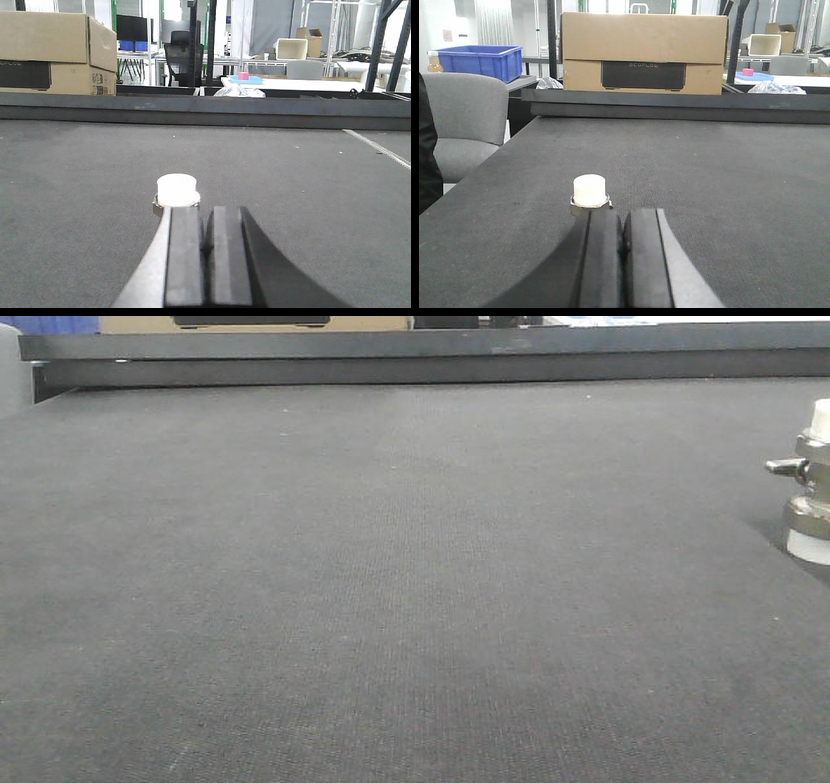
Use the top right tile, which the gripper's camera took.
the cardboard box @ (644, 38) to the spot at pixel (470, 252) dist (centimetres):
68
camera-to-cardboard box @ (644, 38) distance (centimetres):
85
closer: the spot at pixel (763, 266) or the spot at pixel (547, 85):
spot at pixel (763, 266)
